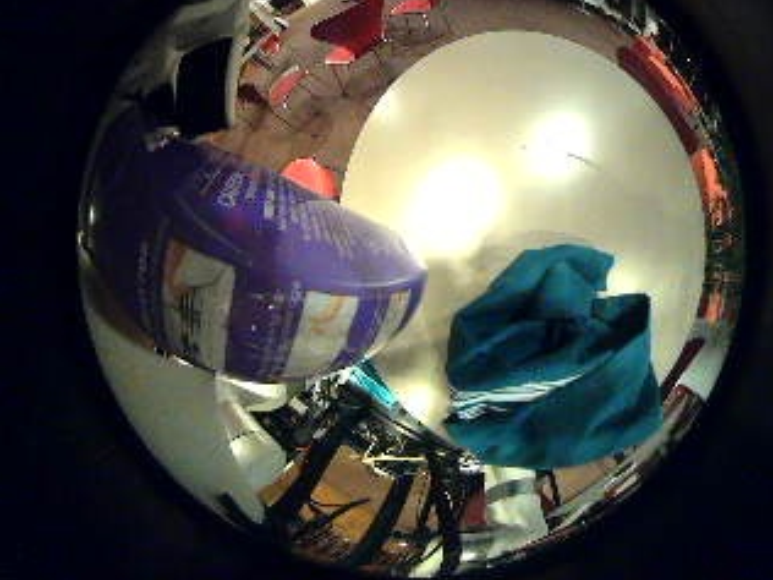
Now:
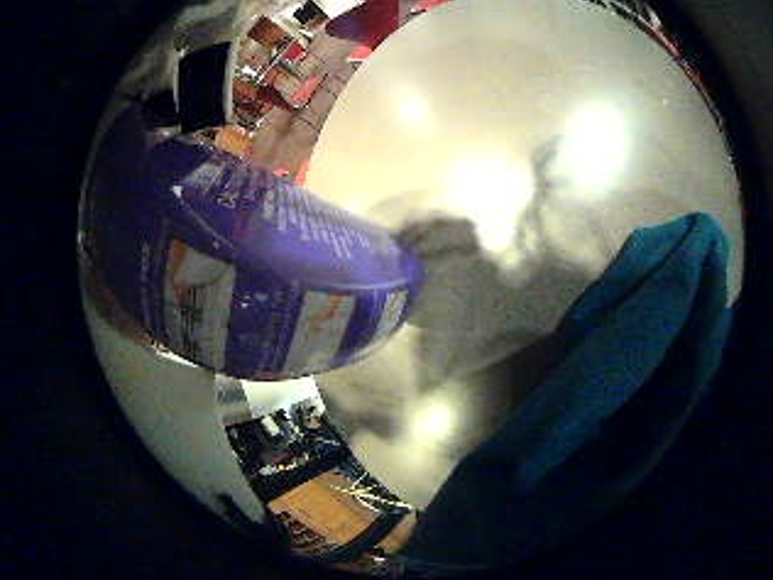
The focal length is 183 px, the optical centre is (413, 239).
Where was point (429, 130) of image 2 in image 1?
[431, 194]
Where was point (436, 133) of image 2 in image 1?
[435, 196]
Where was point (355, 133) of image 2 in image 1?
[382, 183]
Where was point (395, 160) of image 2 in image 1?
[412, 209]
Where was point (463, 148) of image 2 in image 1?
[449, 207]
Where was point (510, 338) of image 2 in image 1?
[470, 294]
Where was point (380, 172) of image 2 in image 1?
[404, 215]
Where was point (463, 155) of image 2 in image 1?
[449, 212]
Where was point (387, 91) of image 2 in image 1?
[401, 153]
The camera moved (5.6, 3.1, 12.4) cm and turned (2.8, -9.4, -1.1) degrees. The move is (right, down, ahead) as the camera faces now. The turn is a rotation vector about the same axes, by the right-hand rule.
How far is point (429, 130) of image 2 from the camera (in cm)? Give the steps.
In image 1: (431, 194)
Lens distortion: too large to triangulate
Depth ≈ 12.6 cm
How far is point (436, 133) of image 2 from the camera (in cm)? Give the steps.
In image 1: (435, 196)
Lens distortion: too large to triangulate
Depth ≈ 12.3 cm
